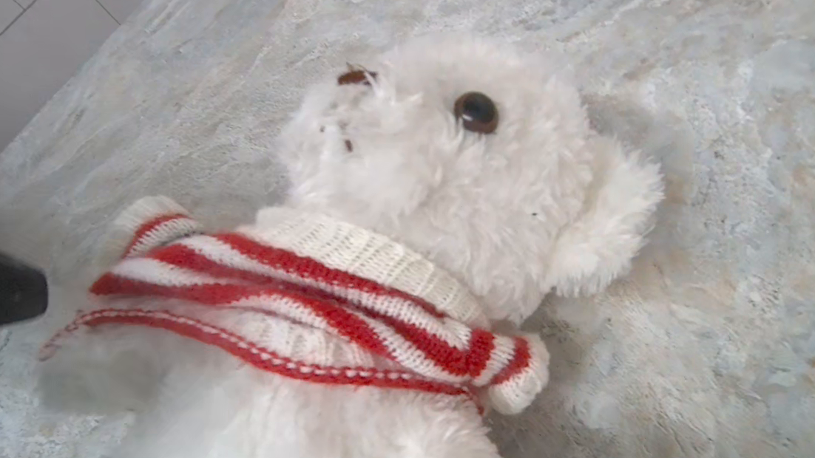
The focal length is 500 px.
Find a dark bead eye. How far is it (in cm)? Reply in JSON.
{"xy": [475, 110], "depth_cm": 16.5}
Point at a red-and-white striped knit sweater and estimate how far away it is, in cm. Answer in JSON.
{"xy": [185, 273], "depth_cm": 16.6}
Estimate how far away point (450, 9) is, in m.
0.350
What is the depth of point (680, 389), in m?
0.193
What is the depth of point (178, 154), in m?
0.384
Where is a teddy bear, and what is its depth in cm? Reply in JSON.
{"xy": [313, 356], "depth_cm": 14.9}
